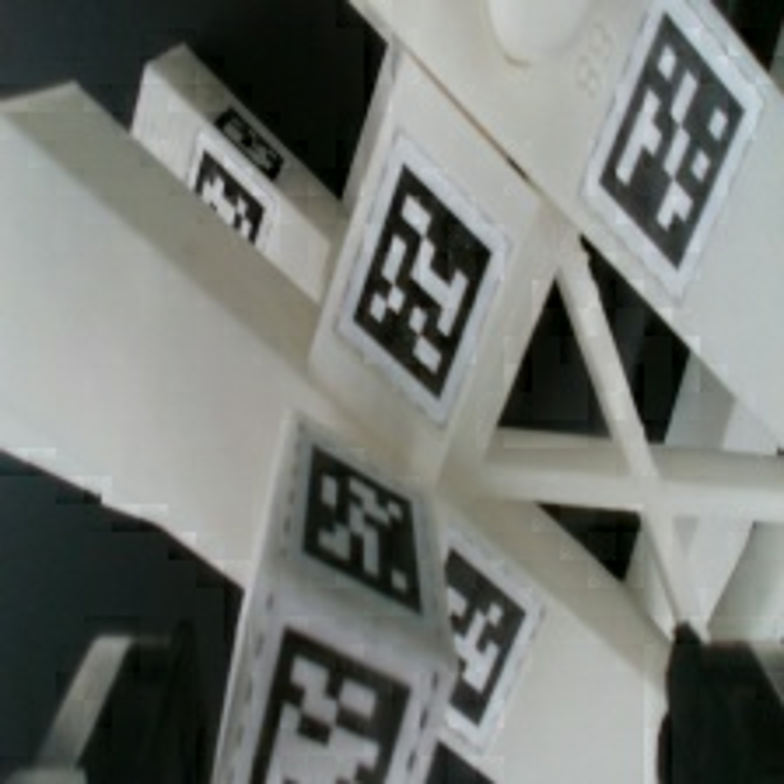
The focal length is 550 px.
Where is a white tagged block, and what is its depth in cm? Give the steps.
Pixel: (344, 666)
Edge pixels: (247, 599), (447, 632)
Apparent span = √((447 - 247)² + (632 - 599)²) = 203 px
Actual span ≈ 3.1 cm
Distance = focal length × actual span / apparent span = 550 × 3.1 / 203 = 8.4 cm
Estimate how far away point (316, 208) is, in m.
0.187
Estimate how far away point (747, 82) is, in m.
0.104
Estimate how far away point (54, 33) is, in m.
0.188
